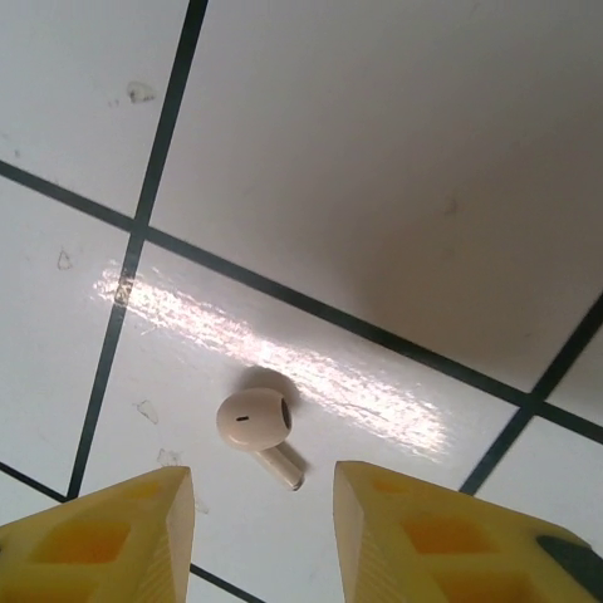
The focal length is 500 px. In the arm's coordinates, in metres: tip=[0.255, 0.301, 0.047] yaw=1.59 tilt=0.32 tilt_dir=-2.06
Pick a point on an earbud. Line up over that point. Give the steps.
Earbud: at (255, 415)
Going straight down, the gripper lands at: (300, 400)
Error right in the image ≈ -0.009 m
Error up in the image ≈ -0.002 m
Image right, in the arm's axes = (cos(yaw), sin(yaw)) = (cos(1.59), sin(1.59)) = (-0.019, 1.000)
Image up, in the arm's axes = (-sin(yaw), cos(yaw)) = (-1.000, -0.019)
Move = error right · image right + error up · image up = -0.009 · (-0.019, 1.000) + (-0.002) · (-1.000, -0.019) = (0.002, -0.009) m
Goal = tip + move = (0.255, 0.301) + (0.002, -0.009) = (0.257, 0.292) m
Length of the move = √(0.002² + (-0.009)²) = 0.009 m
Lined up already (within 0.02 m)? 0.009 < 0.02, so yes
